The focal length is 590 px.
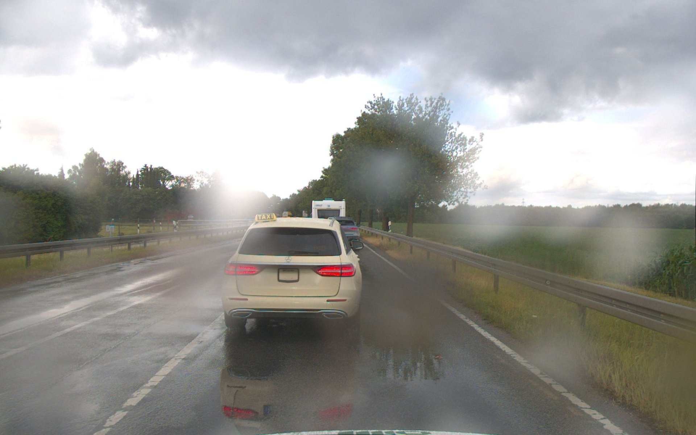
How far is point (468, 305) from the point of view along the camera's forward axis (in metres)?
10.3

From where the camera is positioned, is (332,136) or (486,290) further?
(332,136)

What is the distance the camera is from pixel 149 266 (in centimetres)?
1838

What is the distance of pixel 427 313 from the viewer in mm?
9371

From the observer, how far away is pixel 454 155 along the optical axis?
45770 mm

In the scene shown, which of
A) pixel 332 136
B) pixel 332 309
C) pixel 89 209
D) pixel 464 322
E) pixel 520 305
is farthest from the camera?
pixel 332 136

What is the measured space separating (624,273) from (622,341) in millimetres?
15876

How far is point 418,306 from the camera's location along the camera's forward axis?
10.3 meters

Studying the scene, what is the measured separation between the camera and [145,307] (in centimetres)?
985

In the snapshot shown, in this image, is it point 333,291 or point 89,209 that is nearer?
point 333,291

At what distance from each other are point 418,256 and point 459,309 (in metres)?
11.9

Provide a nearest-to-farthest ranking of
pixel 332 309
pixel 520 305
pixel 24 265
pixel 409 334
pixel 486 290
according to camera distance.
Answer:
pixel 332 309 → pixel 409 334 → pixel 520 305 → pixel 486 290 → pixel 24 265

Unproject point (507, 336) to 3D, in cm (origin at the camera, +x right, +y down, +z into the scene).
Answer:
(199, 152, 758)

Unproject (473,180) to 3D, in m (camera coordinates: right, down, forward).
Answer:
(8.72, -2.31, 42.55)

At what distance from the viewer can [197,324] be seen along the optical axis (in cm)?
815

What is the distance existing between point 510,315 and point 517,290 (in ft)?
11.9

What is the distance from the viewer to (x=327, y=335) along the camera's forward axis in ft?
23.9

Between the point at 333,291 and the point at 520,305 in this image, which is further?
the point at 520,305

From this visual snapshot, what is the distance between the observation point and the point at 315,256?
6991mm

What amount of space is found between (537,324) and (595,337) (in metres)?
0.79

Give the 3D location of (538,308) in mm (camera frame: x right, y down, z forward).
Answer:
(2949, 1429, 9315)

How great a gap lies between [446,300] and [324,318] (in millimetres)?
4489

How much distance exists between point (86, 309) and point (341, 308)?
1794 centimetres
